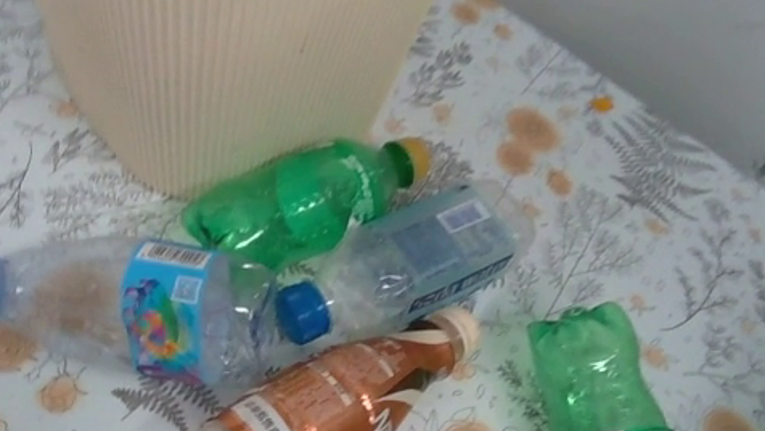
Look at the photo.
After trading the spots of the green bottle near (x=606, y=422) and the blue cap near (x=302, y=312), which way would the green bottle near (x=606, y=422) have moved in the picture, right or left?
Left.

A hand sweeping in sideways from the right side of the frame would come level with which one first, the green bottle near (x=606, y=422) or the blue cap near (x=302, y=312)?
The green bottle.

